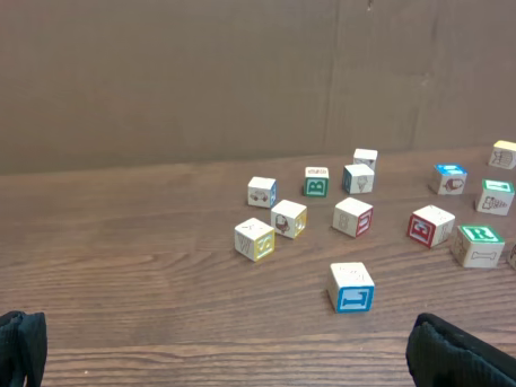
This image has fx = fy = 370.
[INFO] the blue-lettered cube seen at (350, 288) approach depth from the gripper tips: 172 millimeters.
[INFO] L/R offset from the gripper to the blue-lettered cube seen at (350, 288): Right 115 millimeters.
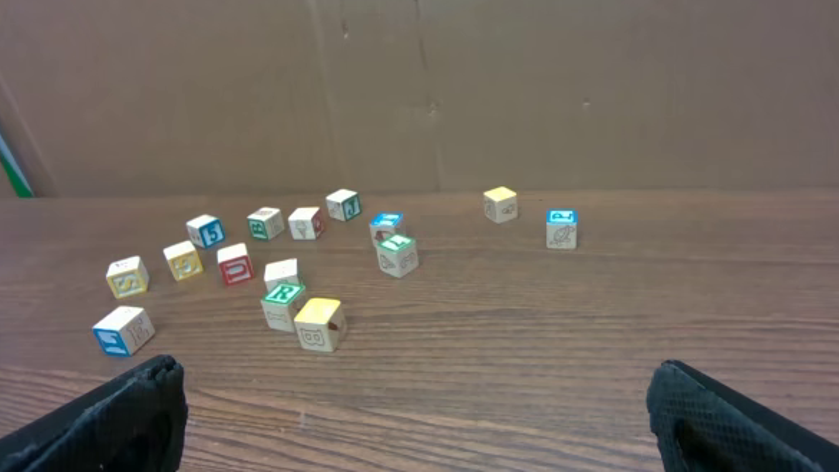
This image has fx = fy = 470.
[INFO] the blue-edged cube seen at (389, 220) approach depth from the gripper tips: 395 millimeters.
[INFO] L/R offset from the gripper to the blue-lettered cube seen at (561, 218): Right 134 millimeters.
